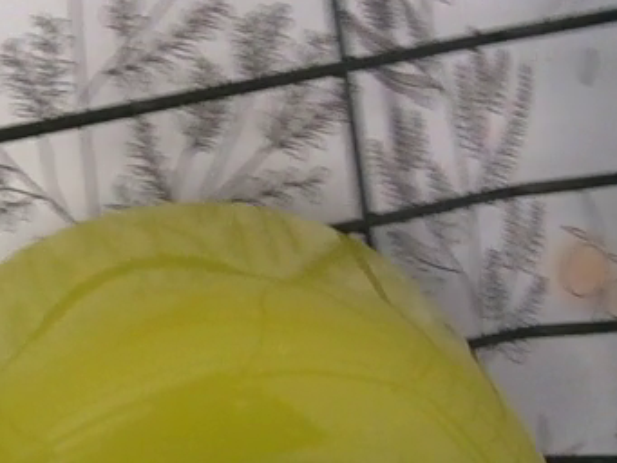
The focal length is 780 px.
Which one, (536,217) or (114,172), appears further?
(536,217)

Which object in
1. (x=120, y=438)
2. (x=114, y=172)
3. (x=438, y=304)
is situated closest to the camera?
(x=120, y=438)

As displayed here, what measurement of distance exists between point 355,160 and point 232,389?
8.7 centimetres

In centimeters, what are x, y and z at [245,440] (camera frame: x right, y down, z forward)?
(-0.7, 2.1, 7.8)

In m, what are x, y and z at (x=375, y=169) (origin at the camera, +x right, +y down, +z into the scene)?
(0.013, -0.012, 0.161)

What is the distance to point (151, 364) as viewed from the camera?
0.265 feet

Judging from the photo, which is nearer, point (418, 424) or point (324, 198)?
point (418, 424)

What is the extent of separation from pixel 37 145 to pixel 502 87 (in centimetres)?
9.4

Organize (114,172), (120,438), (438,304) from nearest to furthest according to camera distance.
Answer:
1. (120,438)
2. (114,172)
3. (438,304)

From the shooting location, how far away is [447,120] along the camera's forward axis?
0.165 metres

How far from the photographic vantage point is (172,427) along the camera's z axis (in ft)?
0.254

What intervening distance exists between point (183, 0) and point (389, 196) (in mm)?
56

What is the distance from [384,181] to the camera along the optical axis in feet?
0.531

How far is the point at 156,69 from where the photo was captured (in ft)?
0.485

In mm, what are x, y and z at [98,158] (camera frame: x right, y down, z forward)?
(-40, -14, 146)

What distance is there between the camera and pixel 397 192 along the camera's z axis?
6.40 inches

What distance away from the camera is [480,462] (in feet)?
0.294

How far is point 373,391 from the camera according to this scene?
85 mm

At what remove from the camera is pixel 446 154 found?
6.50 inches

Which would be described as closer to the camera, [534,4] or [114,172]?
[114,172]

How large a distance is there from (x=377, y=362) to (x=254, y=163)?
74 millimetres
